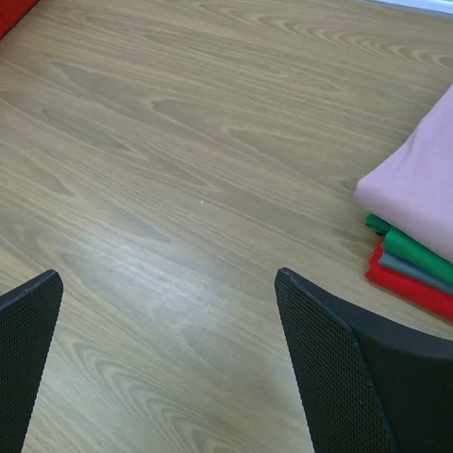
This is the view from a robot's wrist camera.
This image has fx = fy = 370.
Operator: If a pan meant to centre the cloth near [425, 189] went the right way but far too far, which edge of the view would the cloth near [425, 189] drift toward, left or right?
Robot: Left
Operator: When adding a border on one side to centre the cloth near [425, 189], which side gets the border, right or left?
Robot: Right
